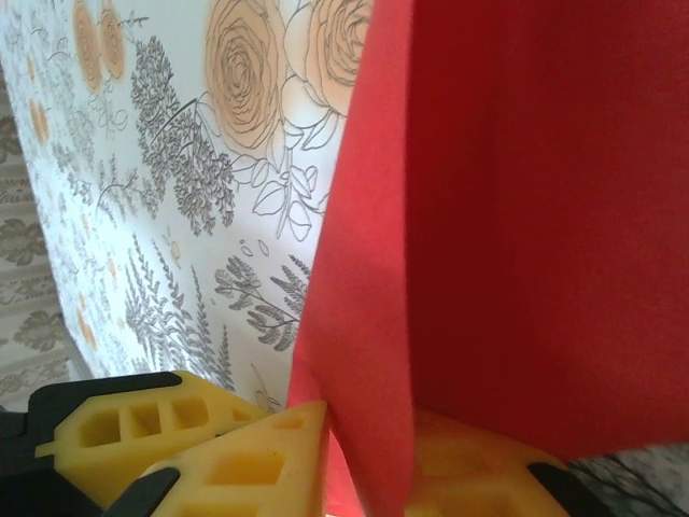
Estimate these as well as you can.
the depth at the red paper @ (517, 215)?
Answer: Relative to the camera, the red paper @ (517, 215) sits at a depth of 6.1 cm.
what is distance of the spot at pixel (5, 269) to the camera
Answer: The spot at pixel (5, 269) lies at roughly 57.6 cm from the camera.
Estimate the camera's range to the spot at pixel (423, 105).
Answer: The spot at pixel (423, 105) sits 6.5 cm from the camera.
